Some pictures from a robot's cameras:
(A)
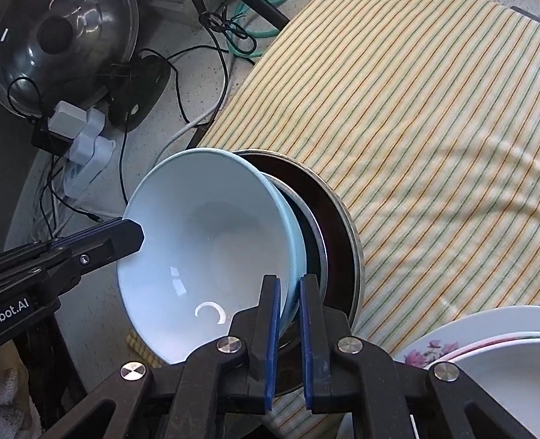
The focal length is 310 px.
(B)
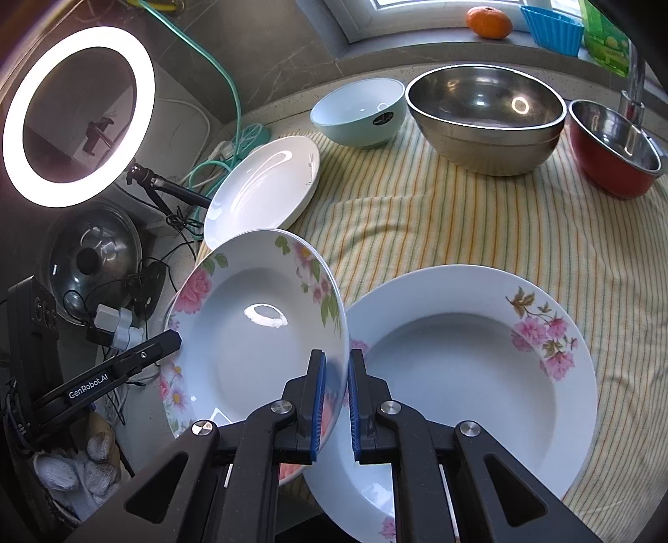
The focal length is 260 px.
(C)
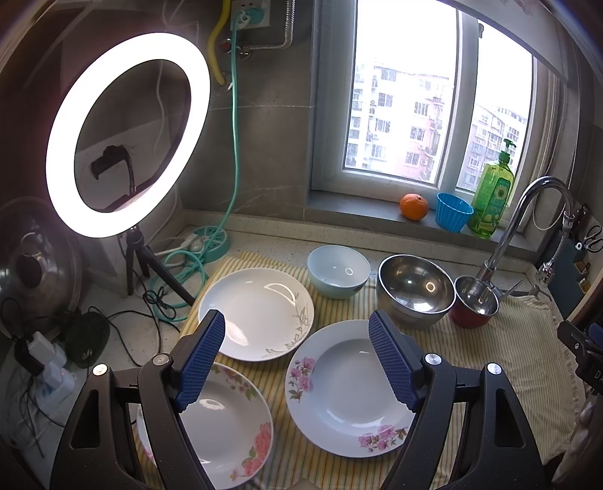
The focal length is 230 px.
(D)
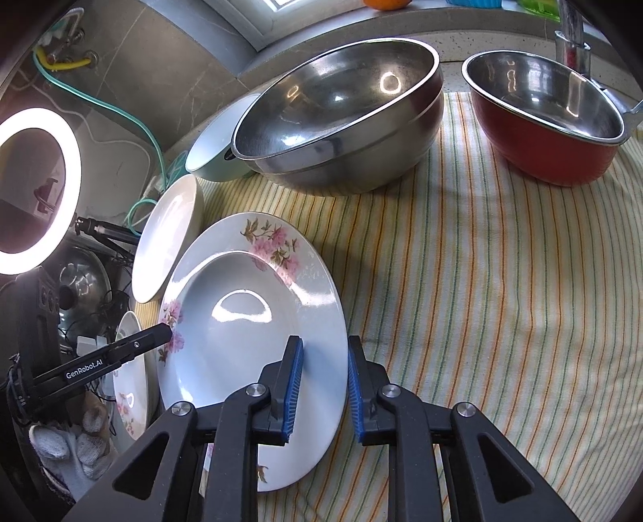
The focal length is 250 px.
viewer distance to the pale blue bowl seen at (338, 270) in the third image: 16.5 in
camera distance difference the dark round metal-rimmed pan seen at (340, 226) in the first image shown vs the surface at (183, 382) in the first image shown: 3.2 in
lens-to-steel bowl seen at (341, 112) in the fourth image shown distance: 6.4 in
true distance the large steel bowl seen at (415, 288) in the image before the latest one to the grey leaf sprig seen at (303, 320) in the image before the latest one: 8.3 in
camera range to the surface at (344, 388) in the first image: 2.7 in
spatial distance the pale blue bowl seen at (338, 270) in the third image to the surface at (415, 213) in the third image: 10.4 in
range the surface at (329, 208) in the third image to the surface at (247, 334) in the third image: 14.0 in
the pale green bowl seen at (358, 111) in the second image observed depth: 10.1 in
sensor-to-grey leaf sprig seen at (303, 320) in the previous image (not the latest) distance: 13.6 in
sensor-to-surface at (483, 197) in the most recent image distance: 4.7 in
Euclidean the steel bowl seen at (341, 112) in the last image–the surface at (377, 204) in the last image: 3.3 in
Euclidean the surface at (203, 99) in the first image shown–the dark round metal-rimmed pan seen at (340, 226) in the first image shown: 11.3 in
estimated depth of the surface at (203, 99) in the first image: 14.2 in
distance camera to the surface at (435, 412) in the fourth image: 2.7 in
